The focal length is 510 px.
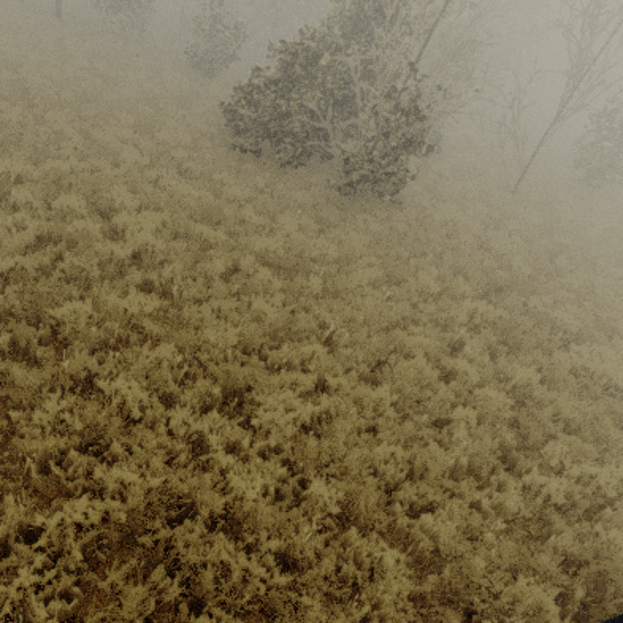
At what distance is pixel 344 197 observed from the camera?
14.0 metres

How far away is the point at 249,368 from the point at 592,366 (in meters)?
6.96

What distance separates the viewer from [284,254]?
1085cm

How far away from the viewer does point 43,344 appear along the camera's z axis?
646cm

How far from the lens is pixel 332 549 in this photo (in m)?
5.34

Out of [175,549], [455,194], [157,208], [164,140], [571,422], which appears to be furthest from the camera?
[455,194]

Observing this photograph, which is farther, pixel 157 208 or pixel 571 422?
pixel 157 208

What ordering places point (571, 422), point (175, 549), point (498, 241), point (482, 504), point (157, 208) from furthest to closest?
point (498, 241) → point (157, 208) → point (571, 422) → point (482, 504) → point (175, 549)

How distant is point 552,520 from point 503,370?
3266 mm

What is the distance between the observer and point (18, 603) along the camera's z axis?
12.5 ft

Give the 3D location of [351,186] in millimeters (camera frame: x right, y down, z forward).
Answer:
(999, -3475, 14365)

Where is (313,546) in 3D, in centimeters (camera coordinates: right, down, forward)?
(-1, 235, 511)

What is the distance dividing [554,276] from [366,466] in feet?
35.9

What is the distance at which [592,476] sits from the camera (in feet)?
26.1

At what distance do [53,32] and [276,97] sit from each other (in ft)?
46.9

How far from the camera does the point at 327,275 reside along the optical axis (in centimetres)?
1059

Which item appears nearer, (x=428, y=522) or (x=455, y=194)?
(x=428, y=522)

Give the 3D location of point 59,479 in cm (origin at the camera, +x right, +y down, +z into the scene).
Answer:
(-261, 173, 491)

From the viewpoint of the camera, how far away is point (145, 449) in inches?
213

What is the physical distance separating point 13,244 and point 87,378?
2.89m

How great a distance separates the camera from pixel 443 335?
374 inches

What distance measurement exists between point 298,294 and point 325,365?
1.95 metres

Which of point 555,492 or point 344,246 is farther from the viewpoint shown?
point 344,246
